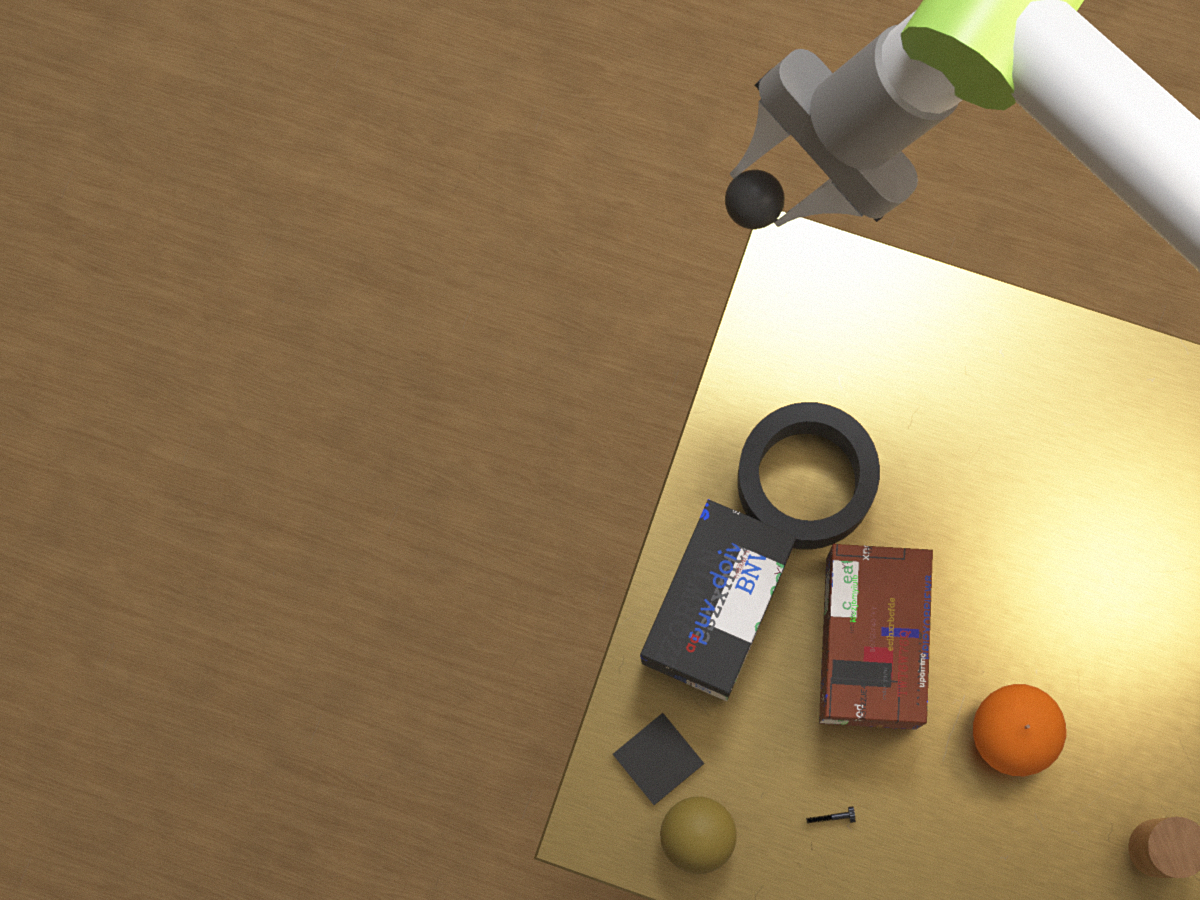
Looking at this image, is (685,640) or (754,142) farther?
(685,640)

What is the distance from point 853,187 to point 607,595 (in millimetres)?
1296

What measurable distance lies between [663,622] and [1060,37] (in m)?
0.57

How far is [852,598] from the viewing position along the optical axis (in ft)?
5.18

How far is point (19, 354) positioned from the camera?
2.67 metres

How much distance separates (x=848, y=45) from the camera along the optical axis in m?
2.71

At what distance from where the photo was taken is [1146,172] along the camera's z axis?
115.1cm

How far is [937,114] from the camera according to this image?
1.28 m

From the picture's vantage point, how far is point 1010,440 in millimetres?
1672

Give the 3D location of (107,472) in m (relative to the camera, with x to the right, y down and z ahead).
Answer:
(-0.603, 0.028, 2.642)

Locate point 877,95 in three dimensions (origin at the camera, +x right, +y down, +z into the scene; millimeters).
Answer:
(164, -210, 1276)

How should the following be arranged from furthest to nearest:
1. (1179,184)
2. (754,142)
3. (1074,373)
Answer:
(1074,373) → (754,142) → (1179,184)

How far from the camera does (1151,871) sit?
1569 mm

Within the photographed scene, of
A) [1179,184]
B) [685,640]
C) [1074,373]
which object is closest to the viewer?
[1179,184]

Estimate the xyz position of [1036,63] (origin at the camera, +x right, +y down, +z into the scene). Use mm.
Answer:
(240, -212, 1185)

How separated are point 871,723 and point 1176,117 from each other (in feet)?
1.94

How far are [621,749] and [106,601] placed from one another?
115.8cm

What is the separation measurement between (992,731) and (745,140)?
126.8cm

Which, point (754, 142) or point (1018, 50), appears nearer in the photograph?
point (1018, 50)

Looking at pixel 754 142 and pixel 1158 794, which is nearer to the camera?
pixel 754 142

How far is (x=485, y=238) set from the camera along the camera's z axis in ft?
8.80

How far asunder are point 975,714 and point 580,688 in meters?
1.02

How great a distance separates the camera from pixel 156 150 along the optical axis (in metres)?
2.72
